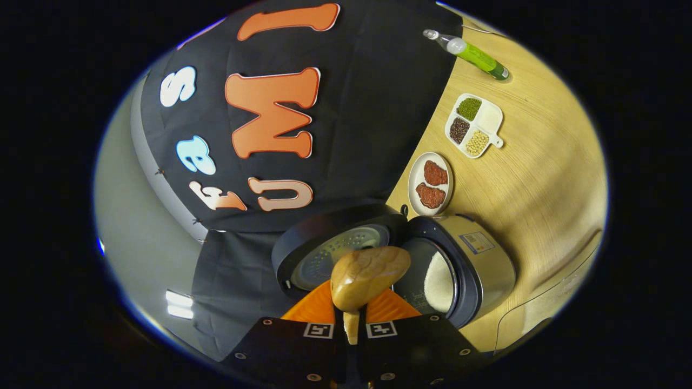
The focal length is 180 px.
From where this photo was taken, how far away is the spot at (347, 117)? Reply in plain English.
Relative to the camera, the spot at (347, 117) sits at a depth of 506 mm.
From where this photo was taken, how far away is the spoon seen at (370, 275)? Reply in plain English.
The z-distance from the camera to the spoon seen at (370, 275) is 82 mm.
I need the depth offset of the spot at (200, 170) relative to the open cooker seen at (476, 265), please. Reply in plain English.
The front-to-back separation from the open cooker seen at (476, 265) back to the spot at (200, 170) is 428 mm.
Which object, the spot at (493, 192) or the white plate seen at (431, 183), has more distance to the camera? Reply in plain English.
Of the two, the spot at (493, 192) and the white plate seen at (431, 183), the farther is the white plate seen at (431, 183).
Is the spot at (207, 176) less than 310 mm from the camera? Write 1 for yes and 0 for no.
0
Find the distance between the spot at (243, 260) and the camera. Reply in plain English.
Relative to the camera, the spot at (243, 260) sits at a depth of 1059 mm.
